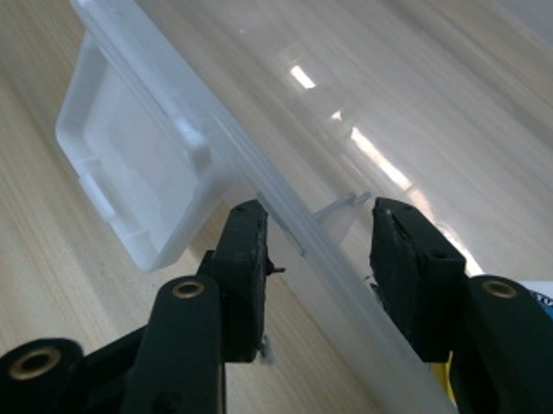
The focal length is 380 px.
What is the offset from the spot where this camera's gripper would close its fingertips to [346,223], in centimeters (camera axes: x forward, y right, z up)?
(7.0, 2.2, -0.2)

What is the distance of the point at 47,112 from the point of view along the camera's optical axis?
0.681ft

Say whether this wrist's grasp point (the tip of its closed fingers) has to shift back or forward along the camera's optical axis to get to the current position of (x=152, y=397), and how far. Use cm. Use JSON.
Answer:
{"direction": "back", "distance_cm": 6.4}

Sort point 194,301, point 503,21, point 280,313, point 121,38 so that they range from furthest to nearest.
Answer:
point 503,21
point 280,313
point 121,38
point 194,301

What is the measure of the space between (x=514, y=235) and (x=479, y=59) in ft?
0.36

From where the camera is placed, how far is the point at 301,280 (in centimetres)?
17.3

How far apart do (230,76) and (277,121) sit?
0.04 meters

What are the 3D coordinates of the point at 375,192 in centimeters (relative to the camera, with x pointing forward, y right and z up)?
(18.8, 5.0, 0.7)

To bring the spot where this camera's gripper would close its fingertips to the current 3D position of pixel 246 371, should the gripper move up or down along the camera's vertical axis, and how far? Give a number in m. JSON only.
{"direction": "down", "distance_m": 0.064}

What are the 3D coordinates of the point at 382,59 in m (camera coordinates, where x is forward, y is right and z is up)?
(0.218, 0.063, 0.087)

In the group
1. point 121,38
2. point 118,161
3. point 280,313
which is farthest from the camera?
point 280,313

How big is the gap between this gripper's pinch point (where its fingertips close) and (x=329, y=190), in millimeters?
79

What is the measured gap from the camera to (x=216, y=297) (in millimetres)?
67

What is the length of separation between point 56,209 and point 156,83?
0.426 feet

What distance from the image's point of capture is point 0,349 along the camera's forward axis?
0.16 meters

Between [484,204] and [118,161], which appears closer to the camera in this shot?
[118,161]

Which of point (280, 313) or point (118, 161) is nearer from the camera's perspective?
point (118, 161)

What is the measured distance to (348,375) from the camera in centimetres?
15.9

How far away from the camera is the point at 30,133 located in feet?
0.66

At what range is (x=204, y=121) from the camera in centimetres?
8.6

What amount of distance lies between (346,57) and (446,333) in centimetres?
18.4

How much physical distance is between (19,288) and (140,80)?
0.14 meters

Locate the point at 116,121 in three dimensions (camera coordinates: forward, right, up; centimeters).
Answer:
(12.2, -5.1, 2.8)

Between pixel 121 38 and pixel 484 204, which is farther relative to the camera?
pixel 484 204

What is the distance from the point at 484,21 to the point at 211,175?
228mm

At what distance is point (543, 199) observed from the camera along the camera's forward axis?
18.6 cm

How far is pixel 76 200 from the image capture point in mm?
187
